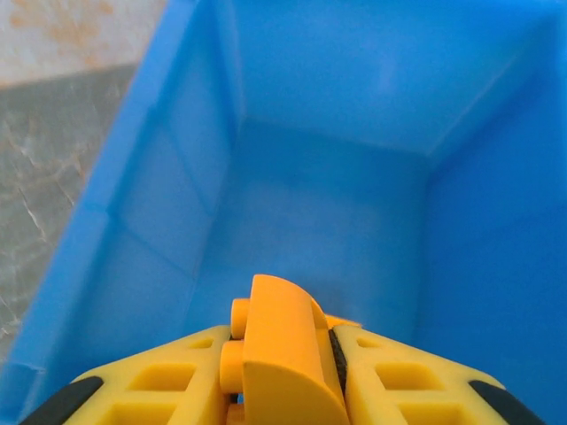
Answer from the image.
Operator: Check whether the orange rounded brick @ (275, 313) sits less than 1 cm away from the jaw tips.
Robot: no
